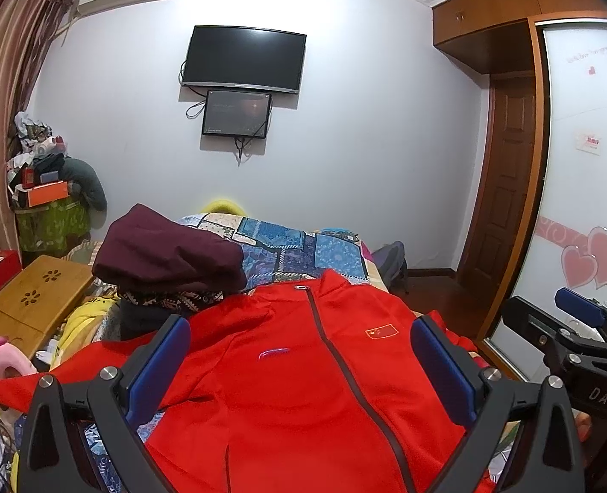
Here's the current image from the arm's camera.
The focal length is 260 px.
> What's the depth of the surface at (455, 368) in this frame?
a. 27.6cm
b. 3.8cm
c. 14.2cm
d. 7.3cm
d. 7.3cm
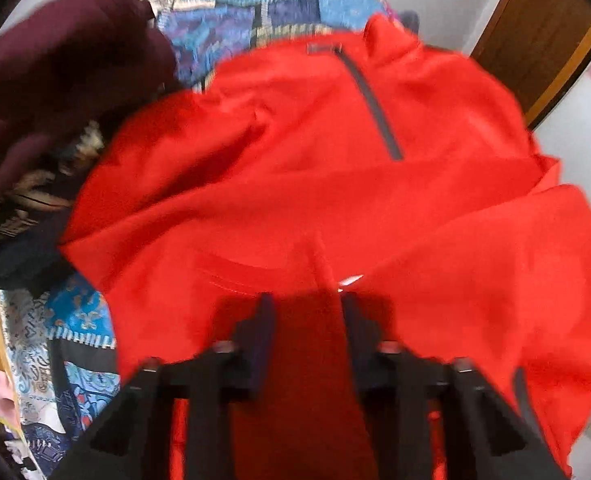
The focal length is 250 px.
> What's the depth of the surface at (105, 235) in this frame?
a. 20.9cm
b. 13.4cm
b. 13.4cm
